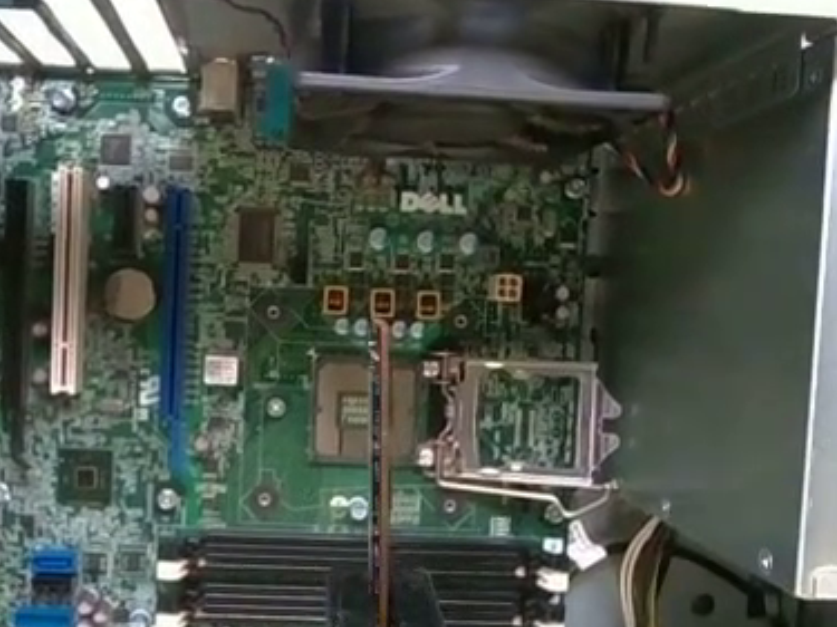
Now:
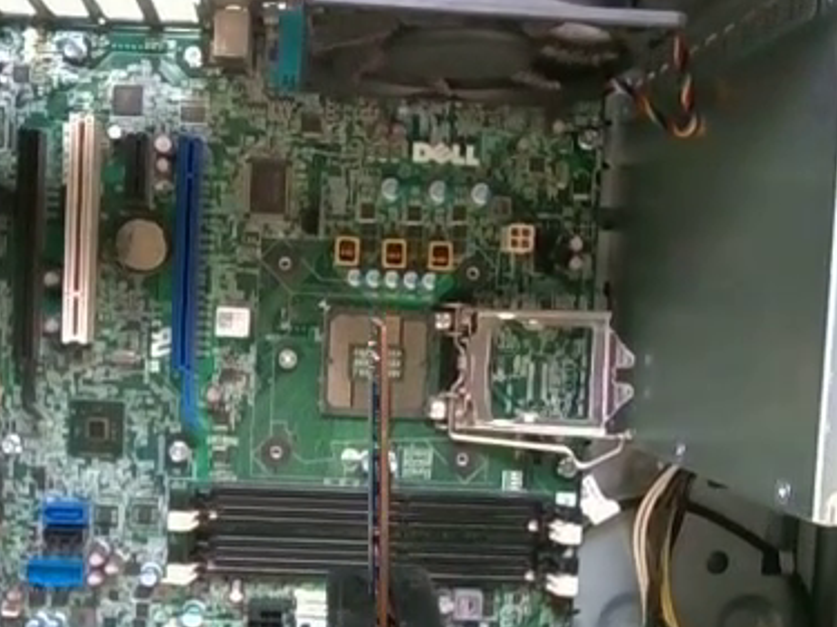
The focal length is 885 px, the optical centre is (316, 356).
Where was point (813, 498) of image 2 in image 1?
[796, 571]
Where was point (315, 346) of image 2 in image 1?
[304, 395]
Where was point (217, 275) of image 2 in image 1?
[206, 324]
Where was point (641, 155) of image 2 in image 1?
[628, 203]
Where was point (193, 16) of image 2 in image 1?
[181, 67]
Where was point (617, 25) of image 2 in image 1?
[601, 107]
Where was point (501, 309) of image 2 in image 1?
[488, 357]
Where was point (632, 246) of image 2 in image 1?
[619, 294]
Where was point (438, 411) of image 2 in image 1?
[426, 458]
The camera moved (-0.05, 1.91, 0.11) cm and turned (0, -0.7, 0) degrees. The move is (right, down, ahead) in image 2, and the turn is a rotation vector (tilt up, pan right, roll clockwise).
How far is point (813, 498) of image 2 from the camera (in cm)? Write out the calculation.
Same point in image 1: (796, 571)
Lens distortion: small
Without the rotation = (796, 571) rotated by (0, 0.7, 0) degrees = (810, 572)
Shift in y = 572 - 498 = 74 px
Pixels from centre = 572 - 356 = 216 px
Depth = (focal length * move down - pixels from centre * move ahead) / shift = (885 * 1.91 - 216 * 0.11) / 74 = (1690.35 - 23.76) / 74 = 1666.59 / 74 = 22.5 cm
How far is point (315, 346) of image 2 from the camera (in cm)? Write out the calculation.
Same point in image 1: (304, 395)
Lens distortion: small
Without the rotation = (304, 395) rotated by (0, 0.7, 0) degrees = (315, 395)
Shift in y = 395 - 346 = 49 px
Pixels from centre = 395 - 356 = 39 px
Depth = (focal length * move down - pixels from centre * move ahead) / shift = (885 * 1.91 - 39 * 0.11) / 49 = (1690.35 - 4.29) / 49 = 1686.06 / 49 = 34.4 cm
